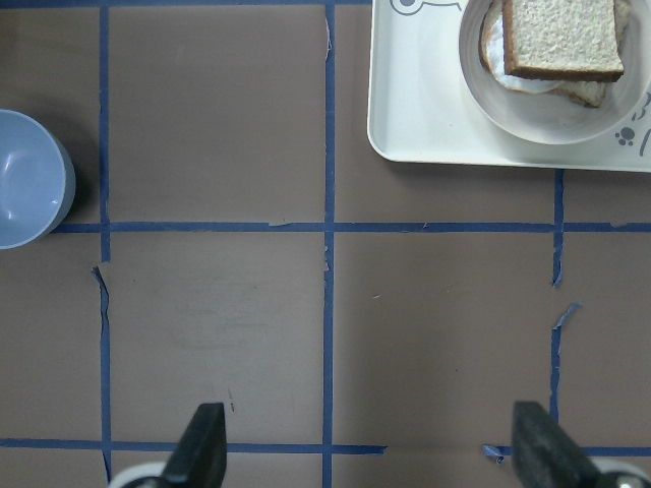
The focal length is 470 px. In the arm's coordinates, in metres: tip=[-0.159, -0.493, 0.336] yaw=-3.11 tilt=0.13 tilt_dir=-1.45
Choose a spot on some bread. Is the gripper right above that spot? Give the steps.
Bread: at (561, 35)
Going straight down, the gripper lands at: (347, 305)
Error right in the picture: about 0.192 m
Error up in the picture: about 0.243 m
Picture right, in the arm's axes = (cos(yaw), sin(yaw)) = (cos(-3.11), sin(-3.11)) = (-1.000, -0.032)
Picture up, in the arm's axes = (-sin(yaw), cos(yaw)) = (0.032, -1.000)
Move = error right * picture right + error up * picture up = 0.192 * (-1.000, -0.032) + 0.243 * (0.032, -1.000) = (-0.184, -0.249) m
New position = tip + move = (-0.159, -0.493) + (-0.184, -0.249) = (-0.343, -0.742) m
Distance to move = sqrt((-0.184)^2 + (-0.249)^2) = 0.310 m
Lined up (within 0.02 m)? 0.310 >= 0.02, so no
